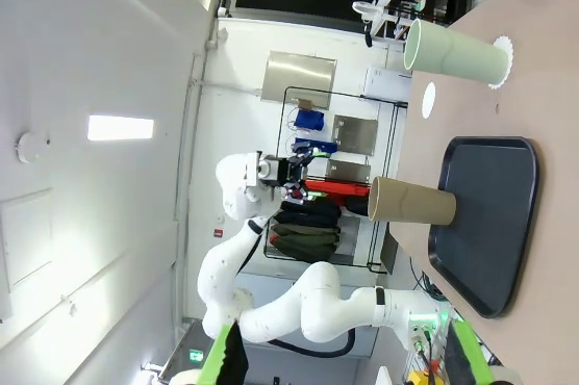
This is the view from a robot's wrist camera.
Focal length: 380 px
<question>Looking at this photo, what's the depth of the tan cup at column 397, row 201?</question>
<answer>about 67 centimetres</answer>
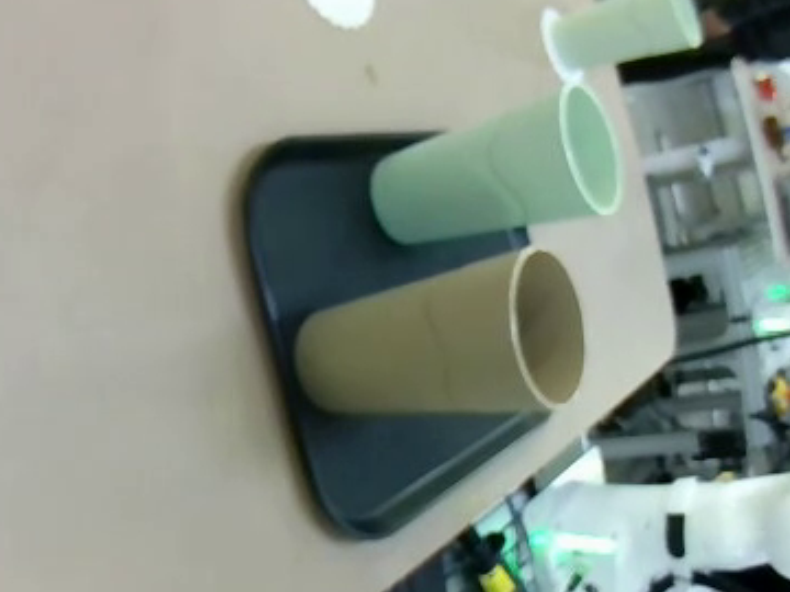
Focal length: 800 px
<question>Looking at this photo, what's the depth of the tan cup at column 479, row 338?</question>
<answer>about 39 centimetres</answer>
